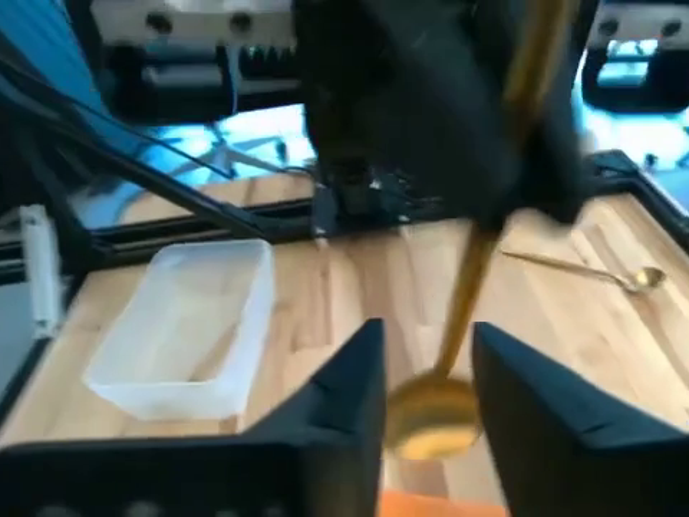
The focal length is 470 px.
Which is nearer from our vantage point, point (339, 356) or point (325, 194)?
point (339, 356)

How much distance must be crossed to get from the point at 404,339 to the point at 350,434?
1.378ft

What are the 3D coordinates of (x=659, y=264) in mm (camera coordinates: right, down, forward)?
(352, 7, 479)

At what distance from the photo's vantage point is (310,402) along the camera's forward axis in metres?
0.07

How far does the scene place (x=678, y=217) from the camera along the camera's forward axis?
507 millimetres

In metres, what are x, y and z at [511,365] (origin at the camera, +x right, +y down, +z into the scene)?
(0.029, 0.018, 0.077)

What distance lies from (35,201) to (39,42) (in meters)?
2.48

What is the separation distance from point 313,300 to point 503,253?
230 millimetres

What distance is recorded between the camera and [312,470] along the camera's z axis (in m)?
0.04

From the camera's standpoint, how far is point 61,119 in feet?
1.70

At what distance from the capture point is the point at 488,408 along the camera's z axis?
8.9 centimetres

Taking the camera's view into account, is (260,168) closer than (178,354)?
No

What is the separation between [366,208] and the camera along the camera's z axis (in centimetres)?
59.9

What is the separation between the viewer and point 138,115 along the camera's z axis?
0.14 metres

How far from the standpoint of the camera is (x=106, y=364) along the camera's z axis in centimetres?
44.1

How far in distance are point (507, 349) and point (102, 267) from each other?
0.66 m

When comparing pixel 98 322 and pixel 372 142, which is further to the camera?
pixel 98 322

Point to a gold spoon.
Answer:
(481, 266)
